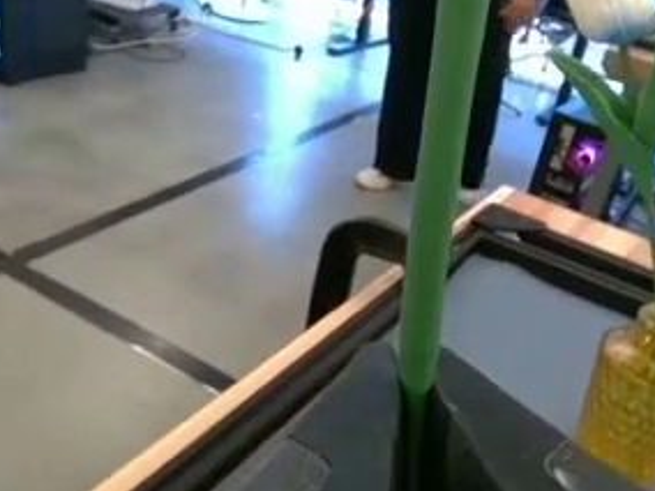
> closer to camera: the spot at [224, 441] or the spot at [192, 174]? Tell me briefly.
The spot at [224, 441] is nearer the lens.
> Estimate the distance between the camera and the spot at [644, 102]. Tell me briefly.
Depth: 33.7 cm.
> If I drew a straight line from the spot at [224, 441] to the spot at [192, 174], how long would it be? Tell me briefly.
Around 241.5 cm.
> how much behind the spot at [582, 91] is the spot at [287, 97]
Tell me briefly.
About 338.9 cm.
